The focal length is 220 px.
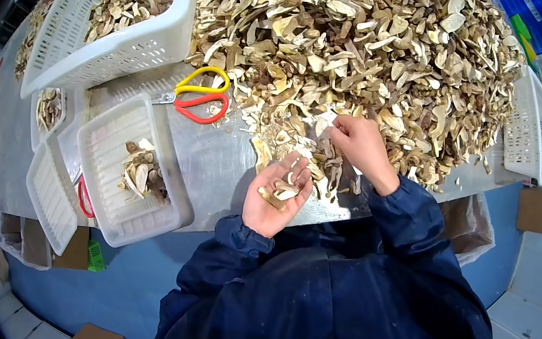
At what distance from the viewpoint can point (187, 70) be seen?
1.248 feet

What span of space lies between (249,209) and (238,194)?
7.5cm

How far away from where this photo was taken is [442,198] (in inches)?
16.69

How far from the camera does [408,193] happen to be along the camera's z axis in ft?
0.906

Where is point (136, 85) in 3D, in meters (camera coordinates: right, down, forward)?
(-0.289, -0.177, 0.375)

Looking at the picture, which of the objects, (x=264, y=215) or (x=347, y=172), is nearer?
(x=264, y=215)

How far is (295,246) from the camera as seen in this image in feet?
1.355

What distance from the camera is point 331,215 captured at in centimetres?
40.5

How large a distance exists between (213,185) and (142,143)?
0.167 meters

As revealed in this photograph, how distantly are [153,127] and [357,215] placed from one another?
0.431 m

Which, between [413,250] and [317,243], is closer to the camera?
[413,250]

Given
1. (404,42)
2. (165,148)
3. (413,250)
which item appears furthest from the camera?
(165,148)

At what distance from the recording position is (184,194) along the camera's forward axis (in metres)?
0.392

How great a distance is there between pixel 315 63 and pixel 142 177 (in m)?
0.359

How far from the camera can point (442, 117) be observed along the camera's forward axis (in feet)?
1.006

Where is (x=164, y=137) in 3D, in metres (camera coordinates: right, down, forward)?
(-0.207, -0.062, 0.383)

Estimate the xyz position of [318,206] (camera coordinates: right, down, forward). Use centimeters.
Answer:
(8.9, 7.1, 40.2)

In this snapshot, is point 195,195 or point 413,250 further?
point 195,195

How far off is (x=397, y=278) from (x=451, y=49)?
0.381m

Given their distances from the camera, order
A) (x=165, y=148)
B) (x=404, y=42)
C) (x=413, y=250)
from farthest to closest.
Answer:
(x=165, y=148) > (x=413, y=250) > (x=404, y=42)

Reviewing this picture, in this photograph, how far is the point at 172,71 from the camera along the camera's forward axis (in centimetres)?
38.1

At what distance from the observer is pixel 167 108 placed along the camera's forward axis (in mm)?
382

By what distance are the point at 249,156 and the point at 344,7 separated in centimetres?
30.2
